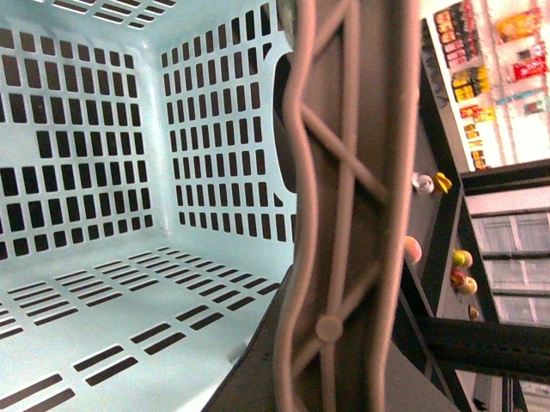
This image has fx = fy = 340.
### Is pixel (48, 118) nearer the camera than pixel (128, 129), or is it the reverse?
pixel (48, 118)

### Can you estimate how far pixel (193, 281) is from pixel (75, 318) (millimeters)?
85 millimeters

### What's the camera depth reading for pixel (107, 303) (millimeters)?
241 millimeters

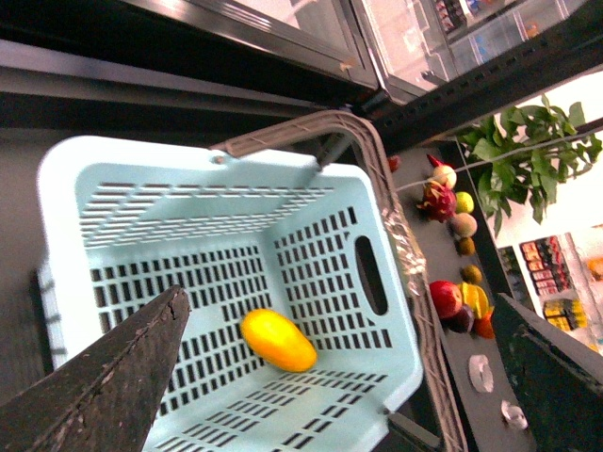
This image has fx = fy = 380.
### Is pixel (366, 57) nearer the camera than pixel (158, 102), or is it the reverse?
pixel (158, 102)

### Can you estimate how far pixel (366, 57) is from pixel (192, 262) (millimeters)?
547 millimeters

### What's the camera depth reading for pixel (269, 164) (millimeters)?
338 millimeters

